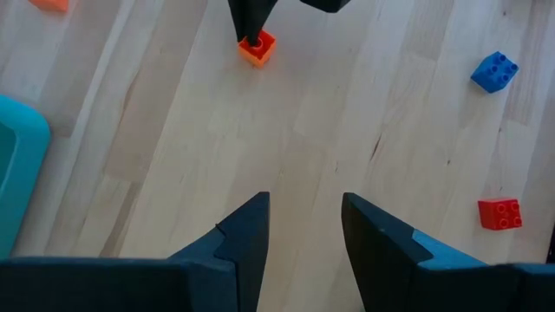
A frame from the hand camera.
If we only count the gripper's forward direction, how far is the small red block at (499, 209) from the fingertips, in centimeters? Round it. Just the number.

18

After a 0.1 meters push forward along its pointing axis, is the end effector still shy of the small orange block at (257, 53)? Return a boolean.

True

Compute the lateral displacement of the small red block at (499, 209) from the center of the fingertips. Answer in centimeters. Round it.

right: 24

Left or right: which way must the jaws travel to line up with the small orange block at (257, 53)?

left

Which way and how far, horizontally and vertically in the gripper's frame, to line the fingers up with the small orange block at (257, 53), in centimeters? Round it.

left: 4, up: 6

